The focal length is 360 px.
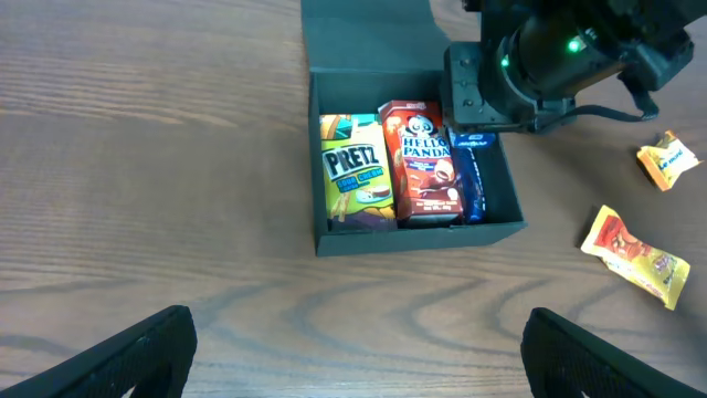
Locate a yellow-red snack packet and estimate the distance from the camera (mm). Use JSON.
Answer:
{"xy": [637, 257], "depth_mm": 413}

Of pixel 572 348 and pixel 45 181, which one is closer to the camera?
pixel 572 348

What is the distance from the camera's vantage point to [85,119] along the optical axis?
401mm

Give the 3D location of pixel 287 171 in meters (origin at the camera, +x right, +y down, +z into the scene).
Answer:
(-0.079, -0.032, 0.414)

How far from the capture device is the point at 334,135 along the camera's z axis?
40.6 cm

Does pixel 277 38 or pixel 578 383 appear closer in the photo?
pixel 578 383

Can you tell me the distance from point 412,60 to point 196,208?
296 mm

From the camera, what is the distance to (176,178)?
392mm

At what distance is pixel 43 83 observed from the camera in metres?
0.410

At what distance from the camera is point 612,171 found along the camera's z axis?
48.6cm

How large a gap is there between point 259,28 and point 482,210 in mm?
379

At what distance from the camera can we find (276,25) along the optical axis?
494 millimetres

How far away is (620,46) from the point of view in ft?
0.579

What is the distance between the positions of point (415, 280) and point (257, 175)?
0.694 feet

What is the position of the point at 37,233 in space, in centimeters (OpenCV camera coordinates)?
(-31.5, 3.4, 34.9)

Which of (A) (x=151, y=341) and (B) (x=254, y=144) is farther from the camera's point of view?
(B) (x=254, y=144)

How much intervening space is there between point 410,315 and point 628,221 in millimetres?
321

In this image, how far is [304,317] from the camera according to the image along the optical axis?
14.10 inches
